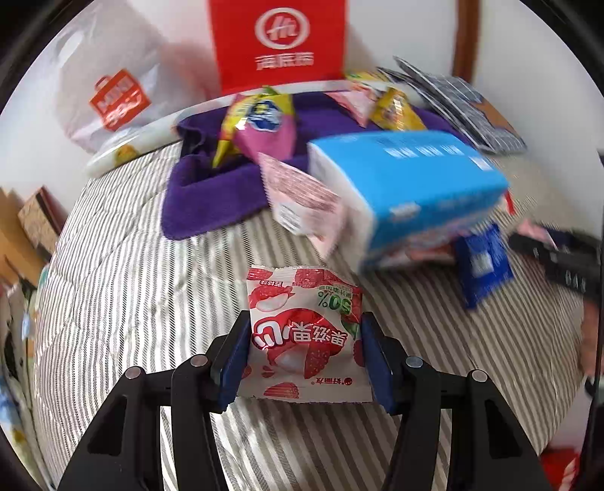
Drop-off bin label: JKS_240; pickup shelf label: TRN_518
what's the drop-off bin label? JKS_240
Out of the spot at pixel 361,66 and the spot at pixel 353,342, which one is the farther away? Answer in a sentence. The spot at pixel 361,66, it's more distant.
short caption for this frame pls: Gripper closing on a snack packet
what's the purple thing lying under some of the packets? It looks like a folded purple towel or cloth.
More than 10 cm between the camera and the spot at pixel 134,191? yes
If you measured from the camera, would the spot at pixel 337,262 or the red-and-white strawberry snack packet at 302,331 be closer? Tell me briefly. the red-and-white strawberry snack packet at 302,331
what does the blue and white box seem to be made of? It seems to be made of thin cardboard.
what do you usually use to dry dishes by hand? A dish towel
In this picture, how far from the camera is the pink flat packet at 298,196? Answer in a sentence. The camera is 13.5 cm from the pink flat packet at 298,196.
